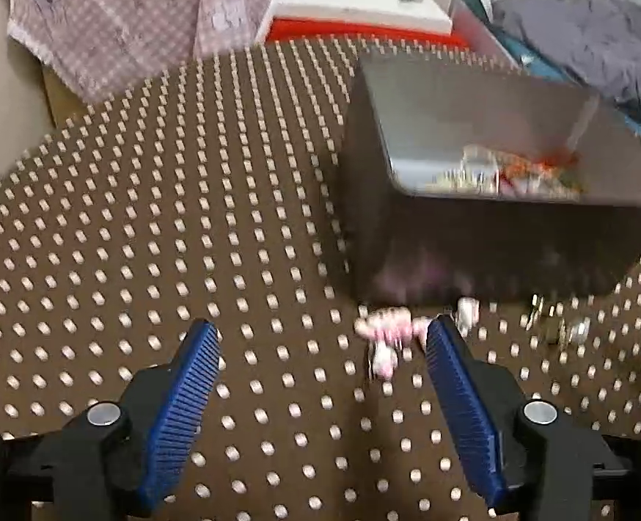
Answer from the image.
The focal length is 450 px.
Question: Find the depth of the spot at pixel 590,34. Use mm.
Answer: 1037 millimeters

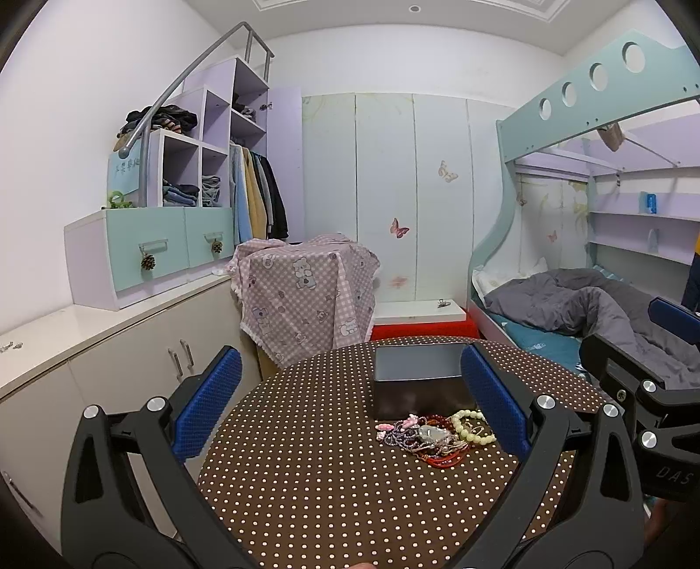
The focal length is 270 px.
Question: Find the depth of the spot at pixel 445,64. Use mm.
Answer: 1479 millimeters

